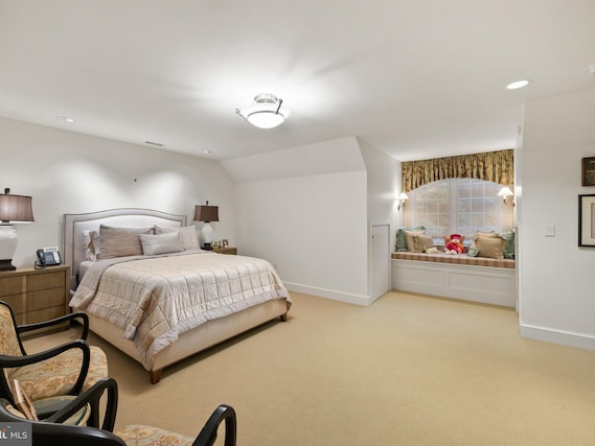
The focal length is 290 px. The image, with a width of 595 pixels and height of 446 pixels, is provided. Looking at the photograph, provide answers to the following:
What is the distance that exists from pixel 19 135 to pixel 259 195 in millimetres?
3445

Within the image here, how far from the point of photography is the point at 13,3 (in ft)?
4.99

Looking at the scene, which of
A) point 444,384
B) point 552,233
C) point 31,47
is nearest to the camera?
point 31,47

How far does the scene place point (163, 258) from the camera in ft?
12.0

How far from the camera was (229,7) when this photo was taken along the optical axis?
5.11ft

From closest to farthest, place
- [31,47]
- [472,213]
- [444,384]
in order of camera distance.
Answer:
[31,47] → [444,384] → [472,213]

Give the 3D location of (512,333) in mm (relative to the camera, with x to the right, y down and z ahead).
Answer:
(2404, 1239, 3264)

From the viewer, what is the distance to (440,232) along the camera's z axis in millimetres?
5475

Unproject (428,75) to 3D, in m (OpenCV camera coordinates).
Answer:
(1.03, -1.17, 2.30)

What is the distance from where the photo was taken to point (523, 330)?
125 inches

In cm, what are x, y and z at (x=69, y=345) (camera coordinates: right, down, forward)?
(-120, 64, 151)

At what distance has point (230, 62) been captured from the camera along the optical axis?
2.09 meters

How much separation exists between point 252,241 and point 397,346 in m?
3.52

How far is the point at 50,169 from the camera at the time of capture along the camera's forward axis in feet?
11.8

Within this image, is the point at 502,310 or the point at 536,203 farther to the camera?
the point at 502,310

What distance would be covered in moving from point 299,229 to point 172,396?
3.32 meters

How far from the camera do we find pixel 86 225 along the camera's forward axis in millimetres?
3850

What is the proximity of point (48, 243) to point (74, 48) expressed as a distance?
8.95 ft

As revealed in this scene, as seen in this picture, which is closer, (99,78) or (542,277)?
(99,78)

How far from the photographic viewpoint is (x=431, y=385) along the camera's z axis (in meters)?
2.28

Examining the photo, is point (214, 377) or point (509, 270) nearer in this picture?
point (214, 377)

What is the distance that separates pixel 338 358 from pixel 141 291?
73.8 inches

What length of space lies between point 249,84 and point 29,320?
3.36m
